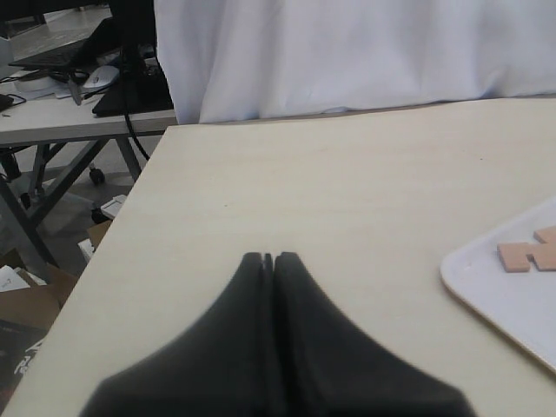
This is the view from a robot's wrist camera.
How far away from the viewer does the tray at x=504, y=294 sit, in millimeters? Approx. 331 mm.
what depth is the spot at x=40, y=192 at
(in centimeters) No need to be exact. Approx. 148 cm.
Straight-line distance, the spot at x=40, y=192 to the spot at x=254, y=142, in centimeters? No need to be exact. Approx. 116 cm.
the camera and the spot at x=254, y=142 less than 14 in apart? No.
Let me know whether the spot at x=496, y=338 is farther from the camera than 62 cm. No.
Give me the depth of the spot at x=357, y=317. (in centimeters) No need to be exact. Approx. 34 cm.
